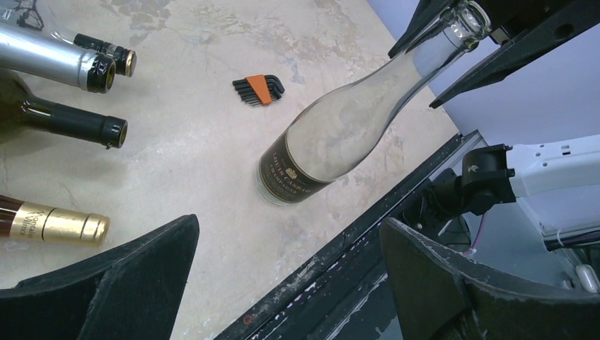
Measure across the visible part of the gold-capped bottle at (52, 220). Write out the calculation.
Physical span ≈ 2.8 cm
Endpoints: (48, 241), (55, 207)
Apparent span = √((55 - 48)² + (241 - 207)²) = 35 px
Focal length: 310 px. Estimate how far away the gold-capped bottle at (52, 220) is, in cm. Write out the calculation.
Distance from the camera = focal length · physical span / apparent span = 310 · 2.8 / 35 = 24.8 cm
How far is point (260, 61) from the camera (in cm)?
49.8
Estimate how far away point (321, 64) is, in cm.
57.1
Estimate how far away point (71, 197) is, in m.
0.305
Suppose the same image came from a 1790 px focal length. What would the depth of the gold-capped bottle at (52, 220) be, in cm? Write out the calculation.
Distance from the camera = focal length · physical span / apparent span = 1790 · 2.8 / 35 = 143.2 cm
